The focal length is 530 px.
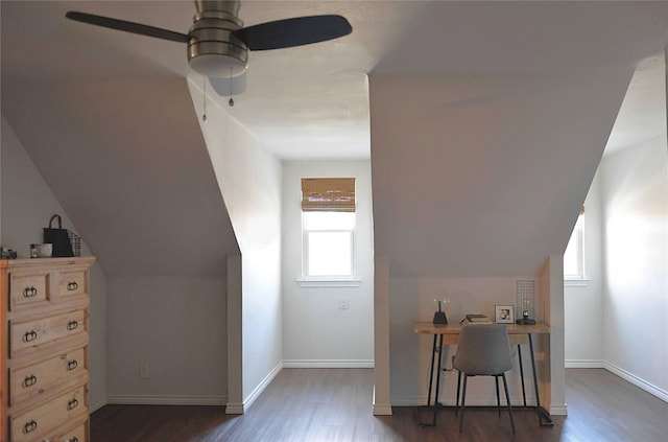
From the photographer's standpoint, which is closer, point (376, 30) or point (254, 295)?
point (376, 30)

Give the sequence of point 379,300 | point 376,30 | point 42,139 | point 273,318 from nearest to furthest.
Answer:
point 376,30, point 42,139, point 379,300, point 273,318

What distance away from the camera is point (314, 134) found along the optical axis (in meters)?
4.99

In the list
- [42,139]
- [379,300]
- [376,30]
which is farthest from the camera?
[379,300]

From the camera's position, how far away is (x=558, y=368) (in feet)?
15.0

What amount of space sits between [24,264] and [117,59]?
122 centimetres

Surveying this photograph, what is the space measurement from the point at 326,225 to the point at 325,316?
1101mm

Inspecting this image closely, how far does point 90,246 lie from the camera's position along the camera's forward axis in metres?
4.54

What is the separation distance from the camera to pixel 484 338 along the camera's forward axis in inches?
159

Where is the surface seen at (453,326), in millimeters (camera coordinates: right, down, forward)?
(1017, 897, 4523)

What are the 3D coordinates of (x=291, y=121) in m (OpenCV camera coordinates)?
(-0.36, -0.84, 4.49)

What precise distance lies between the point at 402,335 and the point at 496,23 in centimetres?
307

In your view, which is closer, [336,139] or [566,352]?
[336,139]

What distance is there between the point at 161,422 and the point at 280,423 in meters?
0.96

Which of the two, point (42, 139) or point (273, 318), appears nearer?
point (42, 139)

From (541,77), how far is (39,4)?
2767 millimetres

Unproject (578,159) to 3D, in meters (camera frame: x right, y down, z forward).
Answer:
(1.79, -0.45, 3.88)

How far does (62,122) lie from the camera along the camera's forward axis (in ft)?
11.9

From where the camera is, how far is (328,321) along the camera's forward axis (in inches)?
252

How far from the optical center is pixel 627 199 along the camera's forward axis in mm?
5672

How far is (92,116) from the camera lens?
3.58m

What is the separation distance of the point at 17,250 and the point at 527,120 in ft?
11.9

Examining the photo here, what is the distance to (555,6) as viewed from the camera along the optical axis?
7.56ft
